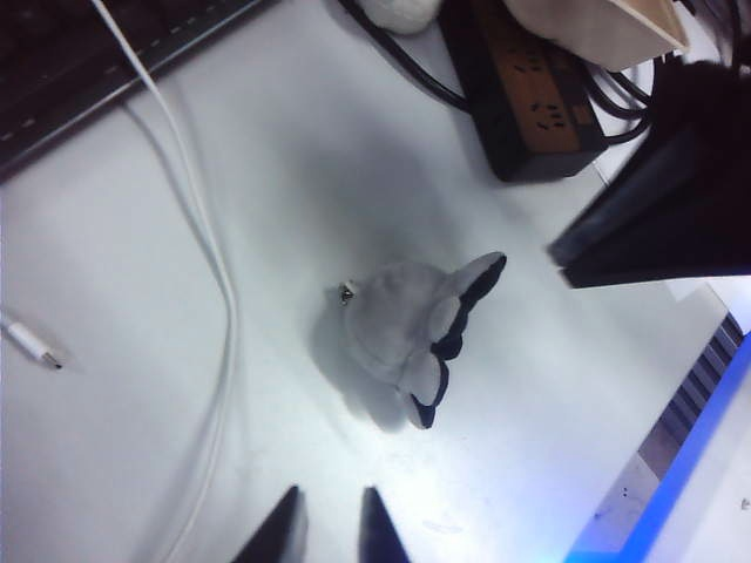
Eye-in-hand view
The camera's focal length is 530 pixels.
| gripper tip distance to the keyboard at [63, 65] | 23.2 cm |
